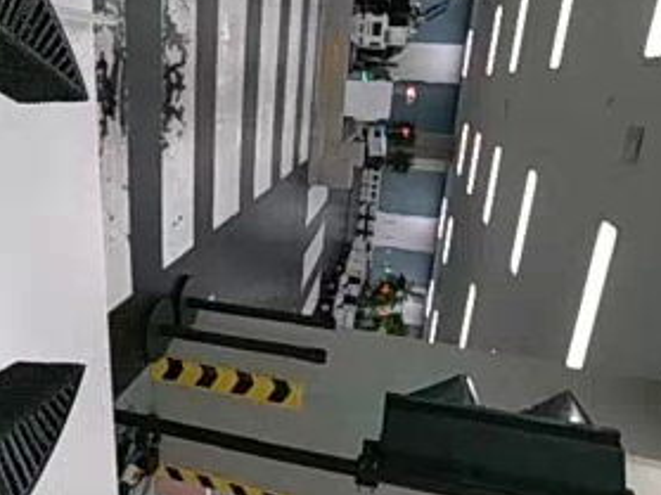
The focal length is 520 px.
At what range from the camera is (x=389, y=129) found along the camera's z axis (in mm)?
14221

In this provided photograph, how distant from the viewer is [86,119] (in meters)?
0.569

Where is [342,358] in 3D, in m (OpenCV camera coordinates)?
(0.055, 0.616, 2.895)

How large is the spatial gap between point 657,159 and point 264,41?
2772 mm

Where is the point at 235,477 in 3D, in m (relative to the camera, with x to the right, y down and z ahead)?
(-0.506, 1.216, 2.702)

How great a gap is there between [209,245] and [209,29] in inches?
51.46

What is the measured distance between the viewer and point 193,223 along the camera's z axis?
9.618 feet

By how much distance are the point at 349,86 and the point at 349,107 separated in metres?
0.359

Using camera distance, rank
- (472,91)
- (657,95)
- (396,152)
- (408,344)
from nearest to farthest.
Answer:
(408,344), (657,95), (472,91), (396,152)

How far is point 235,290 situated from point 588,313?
2709 millimetres

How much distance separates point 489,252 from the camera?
323.76 inches

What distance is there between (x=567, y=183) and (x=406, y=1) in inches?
212.00

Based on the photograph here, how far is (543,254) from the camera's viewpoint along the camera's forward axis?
553.2cm

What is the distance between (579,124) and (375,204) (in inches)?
391.20

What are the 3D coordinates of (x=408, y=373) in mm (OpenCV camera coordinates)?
(406, 671, 2840)

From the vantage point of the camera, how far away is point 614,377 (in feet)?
9.919

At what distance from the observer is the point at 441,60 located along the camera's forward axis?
13698 mm

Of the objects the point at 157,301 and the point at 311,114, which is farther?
the point at 311,114

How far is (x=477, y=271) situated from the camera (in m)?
8.749

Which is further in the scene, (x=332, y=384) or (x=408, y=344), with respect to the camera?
(x=408, y=344)

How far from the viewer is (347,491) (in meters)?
2.630

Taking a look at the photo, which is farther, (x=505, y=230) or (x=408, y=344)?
(x=505, y=230)

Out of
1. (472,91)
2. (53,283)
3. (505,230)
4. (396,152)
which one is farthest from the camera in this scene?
(396,152)
